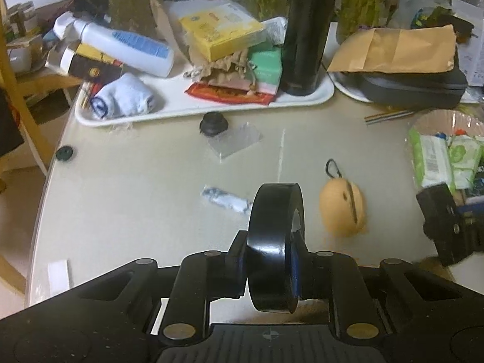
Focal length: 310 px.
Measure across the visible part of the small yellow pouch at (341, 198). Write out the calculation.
True size ≈ 5.3 cm
Edges: (319, 198), (365, 198)
Size in the image = 365 − 319 = 46 px
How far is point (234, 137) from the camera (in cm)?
42.8
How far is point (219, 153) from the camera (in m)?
0.408
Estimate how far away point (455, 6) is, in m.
0.535
